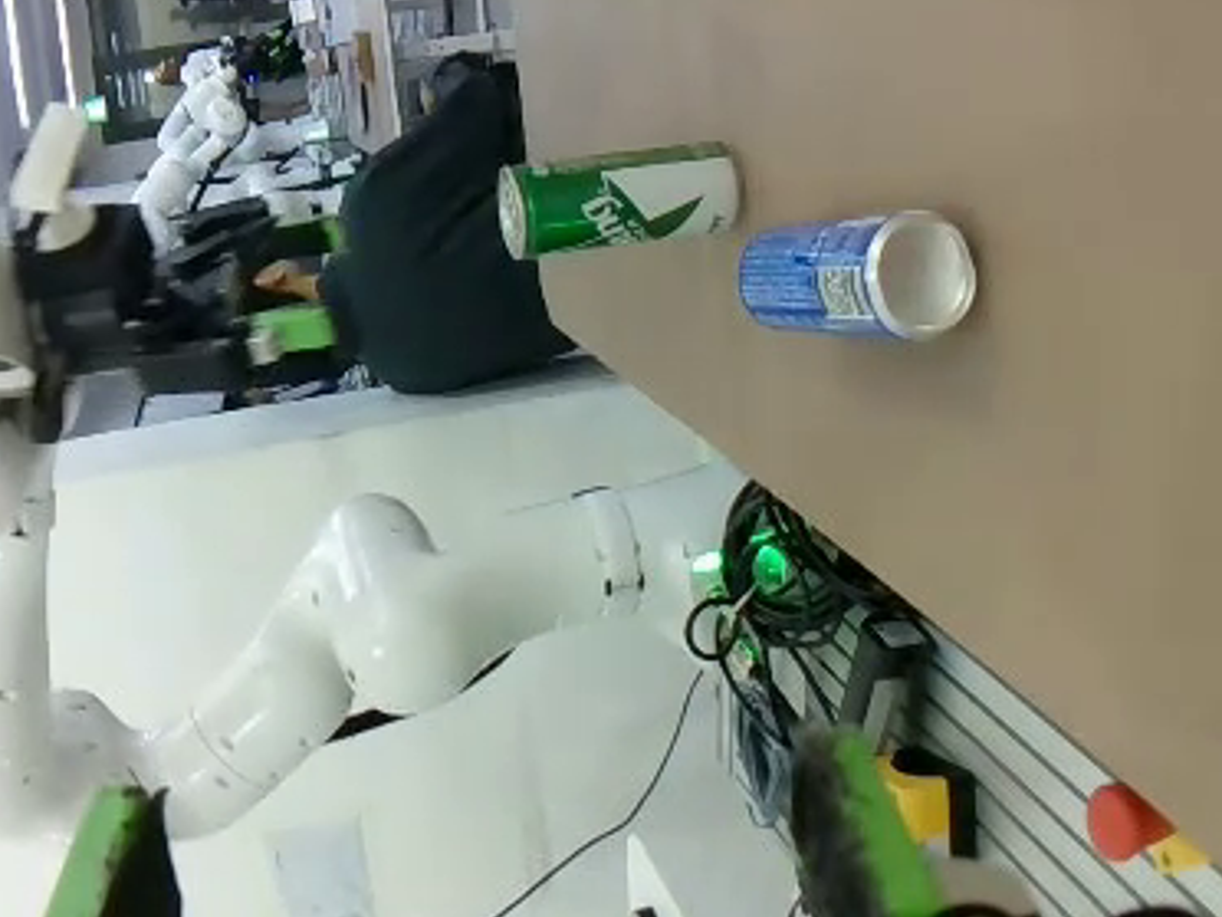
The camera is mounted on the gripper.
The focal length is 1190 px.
Prompt: Grasp planning: width of the green can seen at (622, 205)? Tell me briefly.
Response: Somewhere near 50 mm.

Prompt: Give the true size of the green can seen at (622, 205) along its longest axis. Tell me briefly.
Response: It comes to about 140 mm.

Prompt: Estimate depth: the blue can seen at (862, 274). Tell me briefly.
Response: The camera is 452 mm from the blue can seen at (862, 274).

Prompt: How far off is the green can seen at (622, 205) from whoever took this picture? Tell me briefly.
Response: It's roughly 640 mm from the lens.

